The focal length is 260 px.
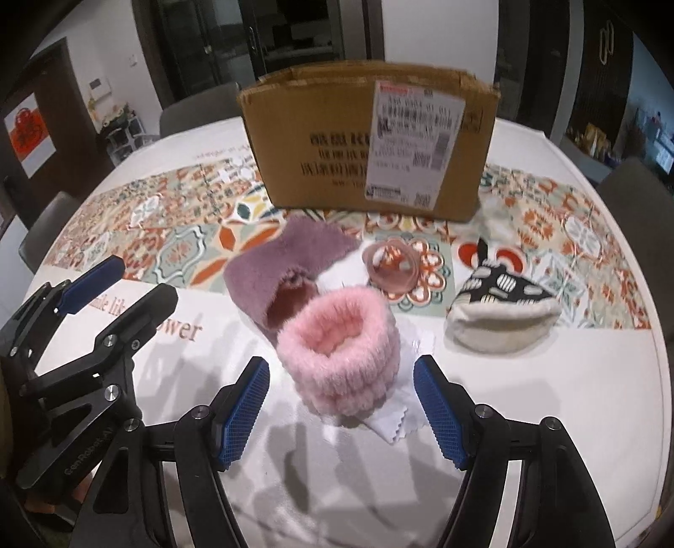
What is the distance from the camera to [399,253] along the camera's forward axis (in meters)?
0.24

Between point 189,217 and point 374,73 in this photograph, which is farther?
point 189,217

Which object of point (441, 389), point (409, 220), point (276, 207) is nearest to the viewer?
point (441, 389)

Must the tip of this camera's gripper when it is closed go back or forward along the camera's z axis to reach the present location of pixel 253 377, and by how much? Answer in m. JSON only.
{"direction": "back", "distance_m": 0.030}

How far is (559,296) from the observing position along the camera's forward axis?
20.0 cm

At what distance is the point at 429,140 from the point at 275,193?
0.585 ft

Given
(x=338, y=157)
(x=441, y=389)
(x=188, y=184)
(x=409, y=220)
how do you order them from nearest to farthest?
(x=441, y=389) → (x=338, y=157) → (x=409, y=220) → (x=188, y=184)

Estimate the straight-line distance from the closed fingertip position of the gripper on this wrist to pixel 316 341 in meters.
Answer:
0.04

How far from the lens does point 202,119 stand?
0.63 meters

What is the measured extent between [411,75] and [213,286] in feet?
1.13

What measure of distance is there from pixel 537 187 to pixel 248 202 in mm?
439

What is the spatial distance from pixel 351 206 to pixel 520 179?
289 mm

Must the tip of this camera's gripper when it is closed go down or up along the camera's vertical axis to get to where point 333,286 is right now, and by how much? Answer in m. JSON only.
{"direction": "up", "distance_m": 0.040}

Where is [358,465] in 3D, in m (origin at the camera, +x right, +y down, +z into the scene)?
(0.012, 0.120, 0.149)

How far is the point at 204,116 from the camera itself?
0.62m

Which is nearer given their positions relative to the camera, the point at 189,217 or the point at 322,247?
the point at 322,247

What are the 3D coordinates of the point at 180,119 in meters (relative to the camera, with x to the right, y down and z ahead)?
(-0.558, -0.594, 0.627)

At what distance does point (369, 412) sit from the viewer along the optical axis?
0.17m

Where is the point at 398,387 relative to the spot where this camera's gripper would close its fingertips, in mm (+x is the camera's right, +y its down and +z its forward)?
(41, 34, 48)

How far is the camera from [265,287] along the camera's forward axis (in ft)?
0.60

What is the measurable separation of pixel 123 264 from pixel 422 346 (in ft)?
0.76

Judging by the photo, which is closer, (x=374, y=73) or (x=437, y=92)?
(x=437, y=92)

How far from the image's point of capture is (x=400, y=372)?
0.601ft

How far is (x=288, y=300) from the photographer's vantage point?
19.2 cm

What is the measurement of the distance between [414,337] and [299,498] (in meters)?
0.15

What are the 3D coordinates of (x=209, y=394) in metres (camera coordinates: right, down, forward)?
(-0.109, 0.087, 0.184)

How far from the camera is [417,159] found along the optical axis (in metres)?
0.21
